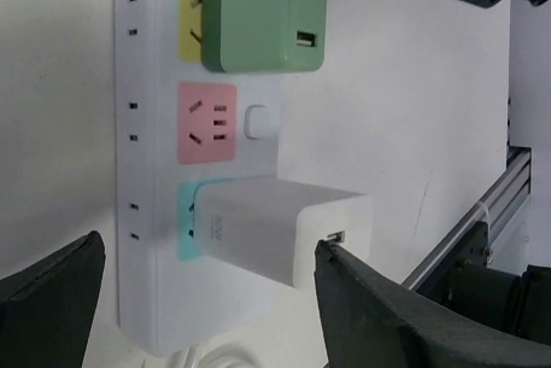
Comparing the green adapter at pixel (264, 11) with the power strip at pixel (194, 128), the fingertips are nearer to the power strip.
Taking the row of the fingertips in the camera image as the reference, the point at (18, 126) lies above it.
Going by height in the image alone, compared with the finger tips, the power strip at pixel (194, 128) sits higher.
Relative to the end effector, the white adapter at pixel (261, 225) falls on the right.
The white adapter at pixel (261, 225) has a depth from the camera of 17.8 cm.
